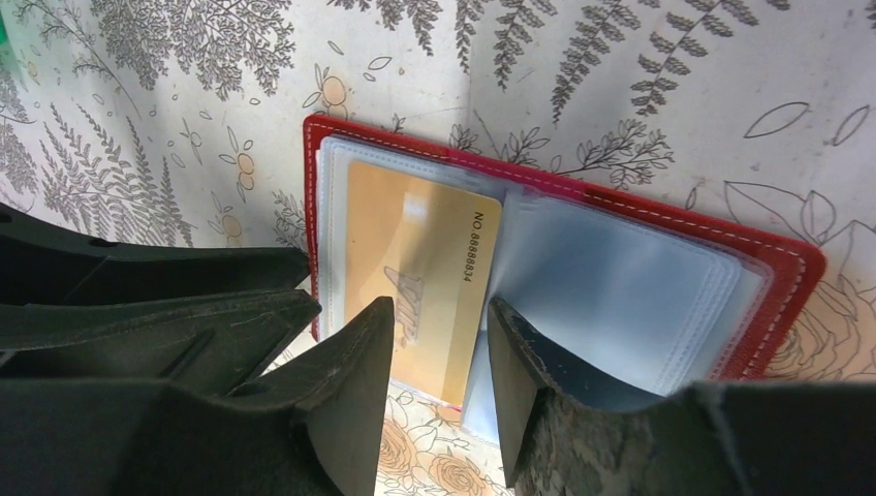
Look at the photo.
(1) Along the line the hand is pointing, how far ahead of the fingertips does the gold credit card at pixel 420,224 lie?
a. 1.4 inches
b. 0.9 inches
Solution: b
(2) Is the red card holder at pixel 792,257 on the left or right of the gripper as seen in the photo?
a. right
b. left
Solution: a
